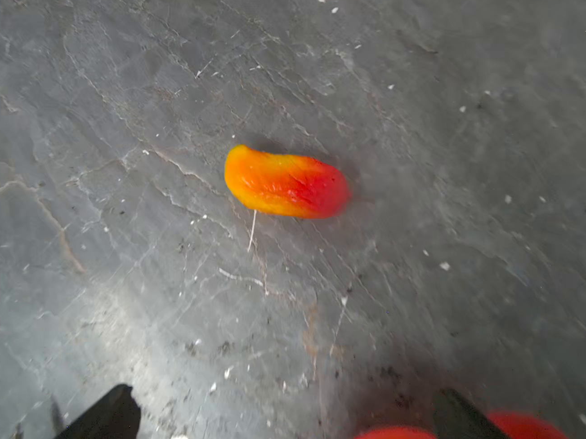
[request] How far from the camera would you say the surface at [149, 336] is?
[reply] roughly 207 millimeters
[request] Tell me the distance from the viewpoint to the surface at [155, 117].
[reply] roughly 227 millimeters
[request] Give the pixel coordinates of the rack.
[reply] I don't see any rack in this image.
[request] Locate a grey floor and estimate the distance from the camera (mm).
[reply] [58, 191], 218 millimeters
